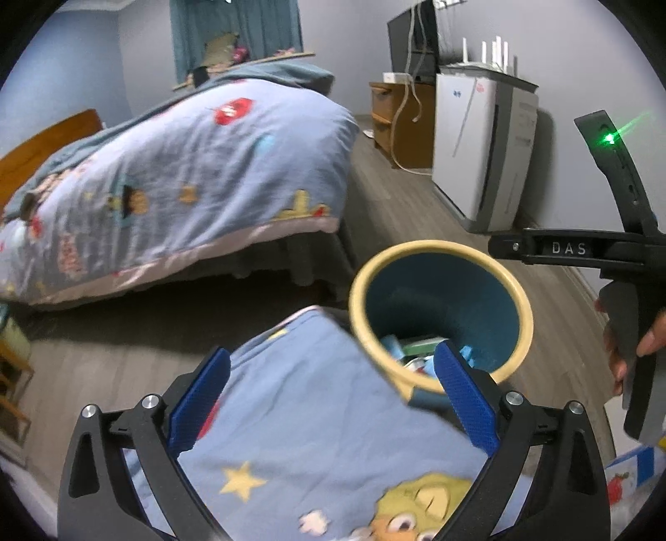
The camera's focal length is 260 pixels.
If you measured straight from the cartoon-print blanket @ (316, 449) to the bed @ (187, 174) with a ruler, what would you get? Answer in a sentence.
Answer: Between the cartoon-print blanket @ (316, 449) and the bed @ (187, 174), the distance is 470 mm.
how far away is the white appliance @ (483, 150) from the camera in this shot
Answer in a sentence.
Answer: The white appliance @ (483, 150) has a depth from the camera of 638 mm.
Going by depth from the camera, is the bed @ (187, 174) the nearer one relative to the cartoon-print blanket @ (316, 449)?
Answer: no
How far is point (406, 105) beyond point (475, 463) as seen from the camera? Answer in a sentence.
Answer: The depth of point (406, 105) exceeds that of point (475, 463) by 860 mm.
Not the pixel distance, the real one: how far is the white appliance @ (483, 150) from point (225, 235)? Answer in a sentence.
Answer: The estimated distance from point (225, 235) to the white appliance @ (483, 150) is 769 mm.
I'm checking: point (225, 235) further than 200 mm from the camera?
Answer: yes
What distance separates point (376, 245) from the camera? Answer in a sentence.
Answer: The distance between the lens and point (376, 245) is 831 mm.
